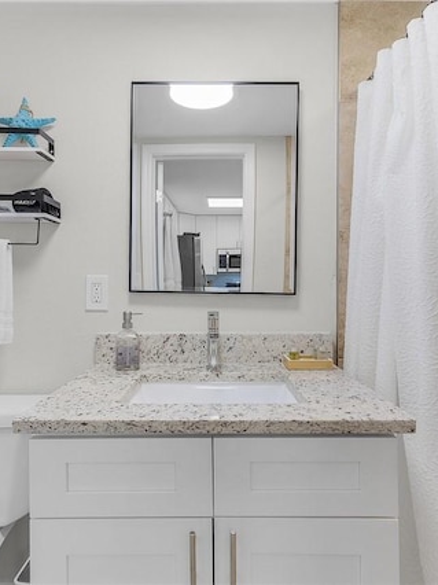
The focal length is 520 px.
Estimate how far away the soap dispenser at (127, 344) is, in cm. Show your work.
Edge pixels: (127, 311), (127, 371)
Real size ~ 19.5 cm
Size in the image = 371 - 311 = 60 px
Depth = focal length * real size / size in the image = 520 * 19.5 / 60 = 169.0 cm
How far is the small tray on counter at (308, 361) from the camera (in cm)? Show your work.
Edge pixels: (282, 362), (334, 364)
Real size ~ 16.8 cm
Size in the image = sqrt((334 - 282)**2 + (364 - 362)**2) = 52 px
Depth = focal length * real size / size in the image = 520 * 16.8 / 52 = 168.0 cm
